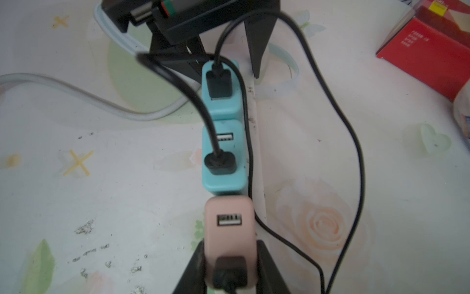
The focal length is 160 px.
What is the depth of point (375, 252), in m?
0.148
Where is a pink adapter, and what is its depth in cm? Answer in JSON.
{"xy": [229, 218], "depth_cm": 8.3}
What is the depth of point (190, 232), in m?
0.147
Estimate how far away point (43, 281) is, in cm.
13.4
